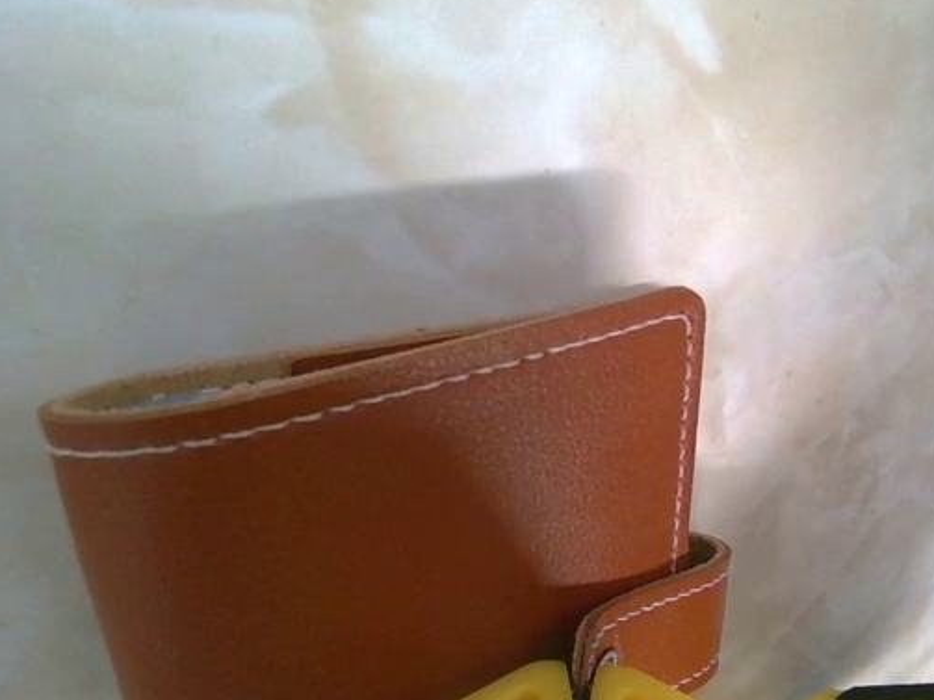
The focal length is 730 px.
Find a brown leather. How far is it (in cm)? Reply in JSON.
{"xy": [325, 544], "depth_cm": 7.3}
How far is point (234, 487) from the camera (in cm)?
6.6
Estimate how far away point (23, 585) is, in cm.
7.3
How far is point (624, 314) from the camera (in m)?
0.09
